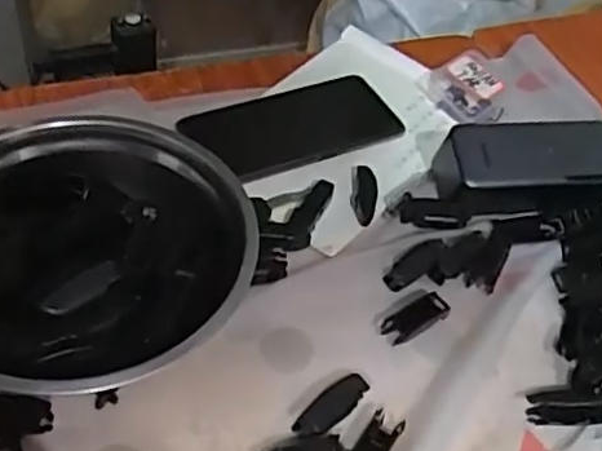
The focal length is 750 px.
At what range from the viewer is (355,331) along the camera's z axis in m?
0.475

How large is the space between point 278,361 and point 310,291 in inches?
2.19

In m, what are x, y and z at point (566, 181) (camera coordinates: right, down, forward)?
(0.189, -0.031, 0.535)

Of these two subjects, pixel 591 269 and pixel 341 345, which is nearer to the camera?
pixel 341 345

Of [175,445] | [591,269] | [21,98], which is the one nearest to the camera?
[175,445]

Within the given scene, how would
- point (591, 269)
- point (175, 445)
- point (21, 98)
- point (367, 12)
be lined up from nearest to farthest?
point (175, 445)
point (591, 269)
point (21, 98)
point (367, 12)

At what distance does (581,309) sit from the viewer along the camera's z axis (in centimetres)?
49.9

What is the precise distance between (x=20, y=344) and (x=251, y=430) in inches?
5.53

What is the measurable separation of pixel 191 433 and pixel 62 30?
1175 mm

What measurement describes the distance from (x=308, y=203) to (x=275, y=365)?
0.421 ft

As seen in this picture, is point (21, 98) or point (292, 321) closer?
point (292, 321)

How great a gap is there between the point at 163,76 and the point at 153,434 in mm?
302

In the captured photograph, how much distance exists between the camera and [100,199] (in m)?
0.482

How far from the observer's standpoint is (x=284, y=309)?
18.82 inches

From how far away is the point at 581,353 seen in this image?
47.6 centimetres

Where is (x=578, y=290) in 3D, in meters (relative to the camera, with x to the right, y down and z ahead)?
(0.189, 0.044, 0.512)

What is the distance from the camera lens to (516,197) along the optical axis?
53.4 cm

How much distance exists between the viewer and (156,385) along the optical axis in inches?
17.39

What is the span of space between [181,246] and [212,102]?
0.179m

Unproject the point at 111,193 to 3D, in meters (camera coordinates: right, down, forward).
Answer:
(-0.123, -0.021, 0.483)

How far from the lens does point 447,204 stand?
53.4 centimetres

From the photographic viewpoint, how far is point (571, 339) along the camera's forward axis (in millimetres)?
482

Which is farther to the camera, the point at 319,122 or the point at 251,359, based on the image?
the point at 319,122
